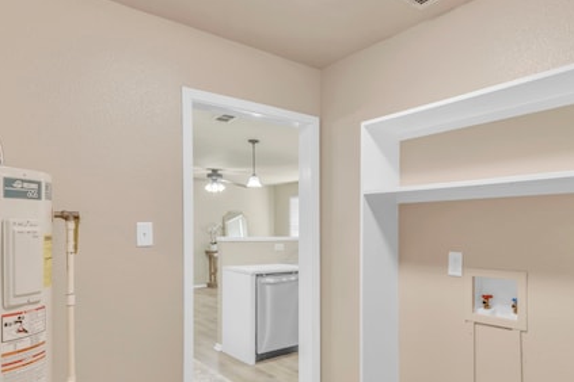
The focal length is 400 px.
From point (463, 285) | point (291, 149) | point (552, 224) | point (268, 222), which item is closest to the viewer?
point (552, 224)

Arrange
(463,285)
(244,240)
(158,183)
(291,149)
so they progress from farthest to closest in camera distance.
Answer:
1. (291,149)
2. (244,240)
3. (158,183)
4. (463,285)

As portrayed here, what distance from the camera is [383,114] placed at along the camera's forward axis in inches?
94.4

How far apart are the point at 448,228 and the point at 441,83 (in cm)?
77

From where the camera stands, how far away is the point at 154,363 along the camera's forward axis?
6.97 feet

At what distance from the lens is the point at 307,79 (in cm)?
286

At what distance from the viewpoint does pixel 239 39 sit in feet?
8.23

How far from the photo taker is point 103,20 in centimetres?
214

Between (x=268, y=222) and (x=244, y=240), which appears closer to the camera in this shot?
(x=244, y=240)

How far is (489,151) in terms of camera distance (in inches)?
71.6

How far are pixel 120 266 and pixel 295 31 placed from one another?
5.20 feet

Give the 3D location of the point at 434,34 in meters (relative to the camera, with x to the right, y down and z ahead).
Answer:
(0.80, -0.84, 2.11)

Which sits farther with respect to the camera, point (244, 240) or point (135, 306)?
point (244, 240)

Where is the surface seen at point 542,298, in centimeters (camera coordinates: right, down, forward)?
(110, 46, 154)

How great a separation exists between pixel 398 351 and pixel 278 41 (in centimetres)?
197

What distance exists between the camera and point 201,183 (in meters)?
9.66

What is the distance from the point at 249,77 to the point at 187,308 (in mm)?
1427

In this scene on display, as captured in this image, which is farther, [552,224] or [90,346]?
[90,346]

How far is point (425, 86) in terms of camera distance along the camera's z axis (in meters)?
2.15

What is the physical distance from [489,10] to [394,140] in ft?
2.56

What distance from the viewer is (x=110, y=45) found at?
2.15m

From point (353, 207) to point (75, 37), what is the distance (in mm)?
1702

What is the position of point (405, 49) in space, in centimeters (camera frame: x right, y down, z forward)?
(69, -81, 228)
